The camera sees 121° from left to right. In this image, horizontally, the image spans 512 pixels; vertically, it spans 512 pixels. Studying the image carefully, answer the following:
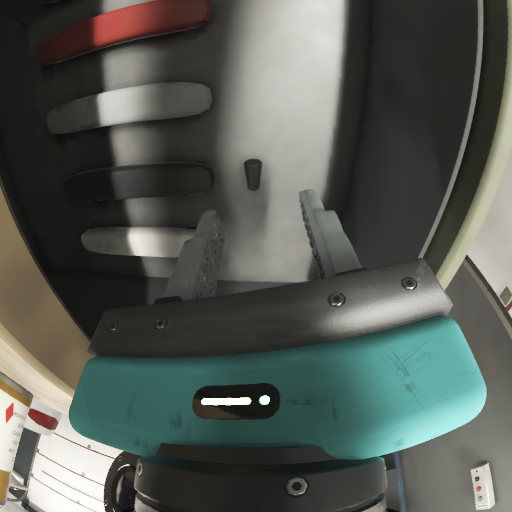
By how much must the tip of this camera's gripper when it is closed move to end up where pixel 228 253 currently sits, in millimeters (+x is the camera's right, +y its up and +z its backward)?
(-37, -23, -152)

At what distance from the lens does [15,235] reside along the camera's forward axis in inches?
2.53

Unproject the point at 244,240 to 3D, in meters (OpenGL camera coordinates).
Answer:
(-0.014, 0.018, -0.289)

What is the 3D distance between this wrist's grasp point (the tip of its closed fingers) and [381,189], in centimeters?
10.3

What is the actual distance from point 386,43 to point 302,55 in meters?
0.07

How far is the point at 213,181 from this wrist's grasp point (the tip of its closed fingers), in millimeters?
97

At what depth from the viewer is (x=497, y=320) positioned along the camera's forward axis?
0.70 metres

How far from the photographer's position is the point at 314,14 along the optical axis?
132 millimetres

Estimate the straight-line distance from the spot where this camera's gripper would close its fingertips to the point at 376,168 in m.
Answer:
0.11

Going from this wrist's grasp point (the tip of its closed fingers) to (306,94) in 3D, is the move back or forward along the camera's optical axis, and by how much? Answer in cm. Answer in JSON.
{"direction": "forward", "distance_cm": 3.3}

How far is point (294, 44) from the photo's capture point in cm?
15.4

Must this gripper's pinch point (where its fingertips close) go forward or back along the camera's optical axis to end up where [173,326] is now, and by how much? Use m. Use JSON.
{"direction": "back", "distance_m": 0.085}

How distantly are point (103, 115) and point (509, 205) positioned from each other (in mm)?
1260

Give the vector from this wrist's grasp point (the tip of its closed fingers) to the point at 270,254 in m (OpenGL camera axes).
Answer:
(0.015, -0.025, -0.152)

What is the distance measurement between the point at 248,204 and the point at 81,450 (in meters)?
4.61

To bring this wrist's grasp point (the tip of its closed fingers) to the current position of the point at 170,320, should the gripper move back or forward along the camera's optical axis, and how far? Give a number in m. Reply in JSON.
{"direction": "back", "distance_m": 0.083}

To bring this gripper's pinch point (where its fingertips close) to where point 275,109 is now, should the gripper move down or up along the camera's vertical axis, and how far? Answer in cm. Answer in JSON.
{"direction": "up", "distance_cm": 10.8}

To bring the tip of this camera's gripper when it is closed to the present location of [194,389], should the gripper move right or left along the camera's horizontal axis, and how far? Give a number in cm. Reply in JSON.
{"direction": "left", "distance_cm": 1.7}

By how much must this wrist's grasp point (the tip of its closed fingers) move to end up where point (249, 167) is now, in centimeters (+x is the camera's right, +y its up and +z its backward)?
(-0.9, 5.6, -6.5)

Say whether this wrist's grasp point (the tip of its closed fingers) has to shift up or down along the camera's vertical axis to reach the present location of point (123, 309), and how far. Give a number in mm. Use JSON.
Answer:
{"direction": "down", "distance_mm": 45}
